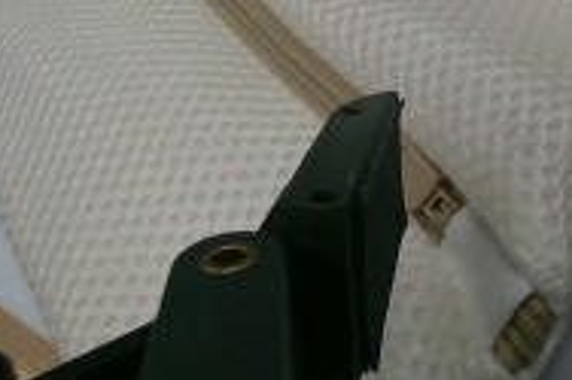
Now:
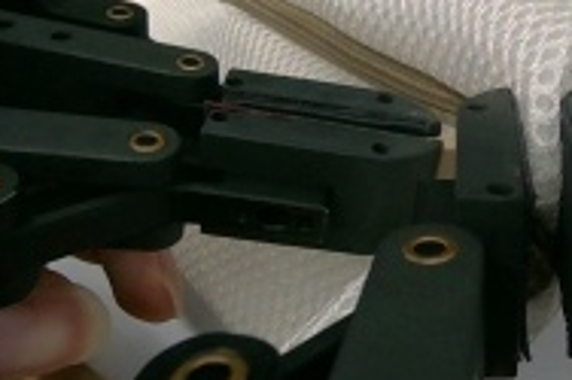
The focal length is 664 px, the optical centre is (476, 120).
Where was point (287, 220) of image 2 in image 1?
moved
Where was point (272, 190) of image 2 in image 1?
moved
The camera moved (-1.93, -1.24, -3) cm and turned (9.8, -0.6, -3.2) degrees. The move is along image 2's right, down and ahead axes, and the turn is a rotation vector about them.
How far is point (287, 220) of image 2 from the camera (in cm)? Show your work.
In image 1: it moved, so can't triangulate
Estimated depth ≈ 9.4 cm
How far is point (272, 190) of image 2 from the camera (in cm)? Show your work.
In image 1: it moved, so can't triangulate
Estimated depth ≈ 9.3 cm
